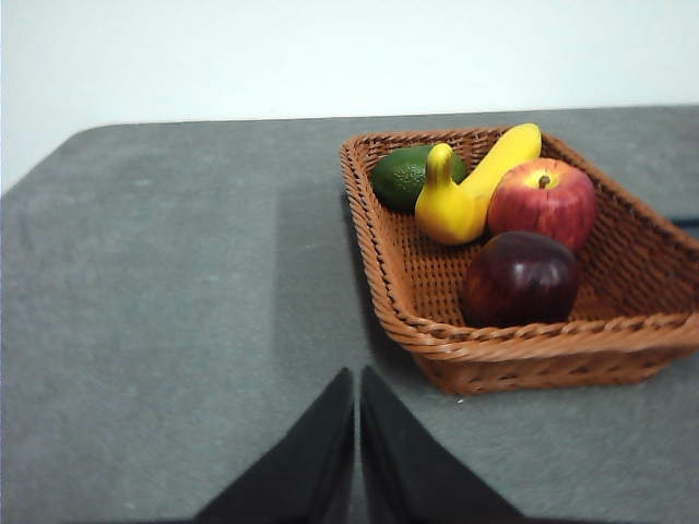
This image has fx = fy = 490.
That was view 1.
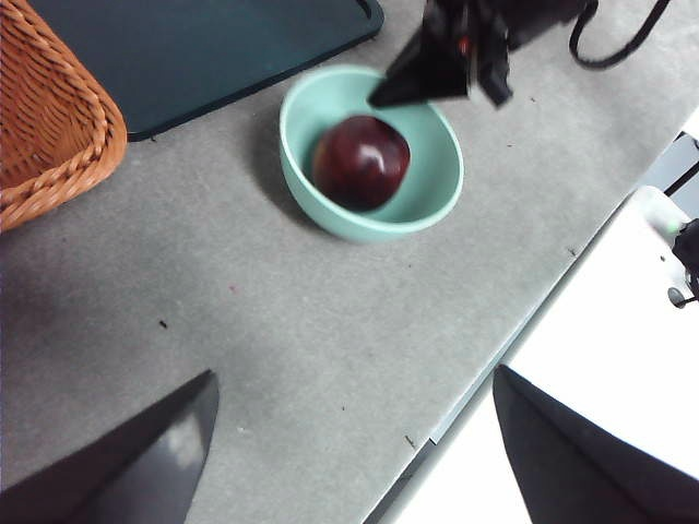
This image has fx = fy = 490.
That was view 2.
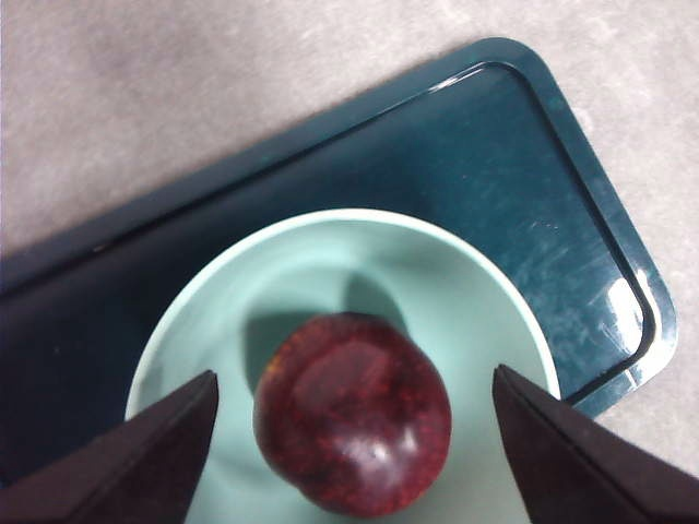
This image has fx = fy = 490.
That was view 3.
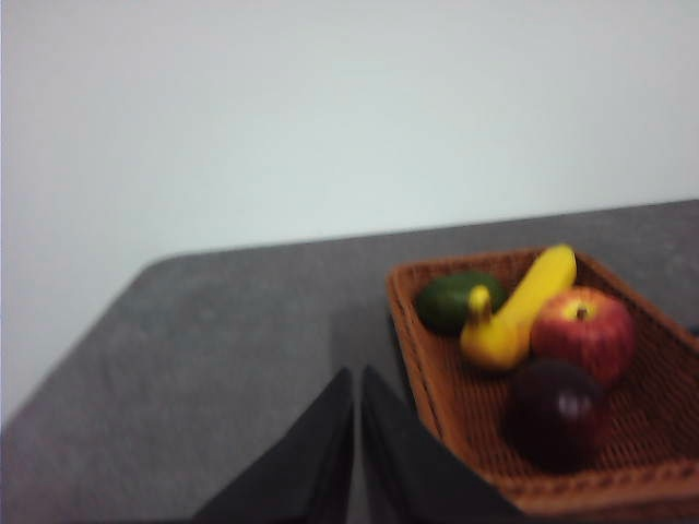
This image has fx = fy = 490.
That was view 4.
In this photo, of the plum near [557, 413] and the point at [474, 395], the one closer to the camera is the plum near [557, 413].
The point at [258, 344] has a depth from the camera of 49.8 cm.
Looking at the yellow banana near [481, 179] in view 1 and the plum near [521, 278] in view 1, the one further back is the yellow banana.
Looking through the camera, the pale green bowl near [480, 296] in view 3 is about 16.3 cm away.
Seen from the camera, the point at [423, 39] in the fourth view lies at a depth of 66.2 cm.
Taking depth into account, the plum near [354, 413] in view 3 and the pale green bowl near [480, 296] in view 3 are 5.7 cm apart.
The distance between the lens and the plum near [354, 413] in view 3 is 13.6 cm.
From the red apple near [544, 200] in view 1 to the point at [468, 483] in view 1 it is 27.8 cm.
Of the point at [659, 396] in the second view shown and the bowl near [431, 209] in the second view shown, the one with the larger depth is the point at [659, 396] in the second view shown.
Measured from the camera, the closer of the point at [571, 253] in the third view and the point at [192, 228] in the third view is the point at [192, 228] in the third view.
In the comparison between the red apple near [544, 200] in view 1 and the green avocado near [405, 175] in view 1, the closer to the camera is the red apple.
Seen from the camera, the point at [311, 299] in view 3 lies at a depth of 19.1 cm.
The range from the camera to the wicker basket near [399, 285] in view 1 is 27.0 cm.
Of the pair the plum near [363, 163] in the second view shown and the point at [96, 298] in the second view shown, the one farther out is the plum near [363, 163] in the second view shown.
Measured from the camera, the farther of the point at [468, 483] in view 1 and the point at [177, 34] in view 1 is the point at [177, 34] in view 1.
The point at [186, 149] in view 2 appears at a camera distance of 32.4 cm.
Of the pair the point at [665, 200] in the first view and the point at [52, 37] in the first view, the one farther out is the point at [52, 37] in the first view.
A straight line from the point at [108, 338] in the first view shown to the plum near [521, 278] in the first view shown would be 25.1 cm long.
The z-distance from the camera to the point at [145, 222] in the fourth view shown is 72.9 cm.
